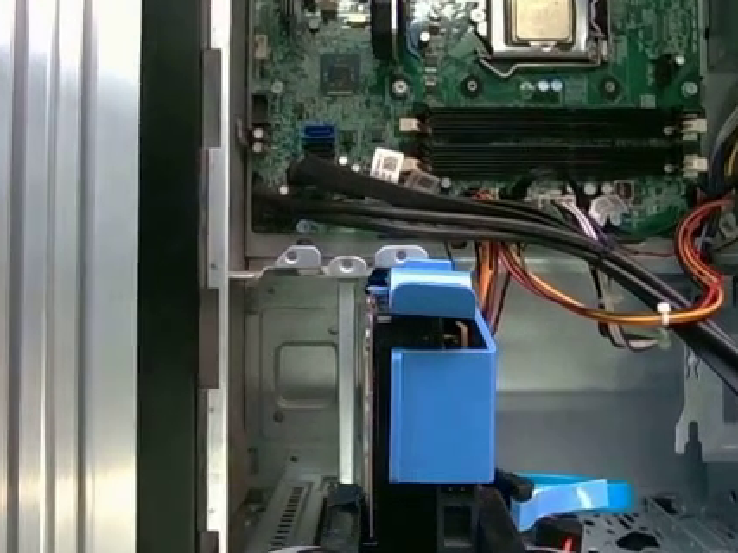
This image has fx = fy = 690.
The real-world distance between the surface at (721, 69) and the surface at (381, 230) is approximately 23 cm.
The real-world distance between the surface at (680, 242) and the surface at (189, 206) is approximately 24 cm.
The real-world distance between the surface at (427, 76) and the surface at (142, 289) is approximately 21 cm.
